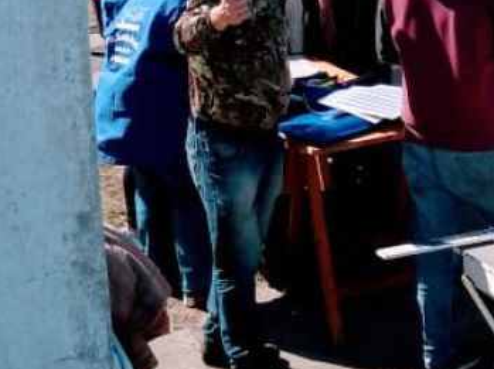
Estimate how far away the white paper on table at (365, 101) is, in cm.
527.3
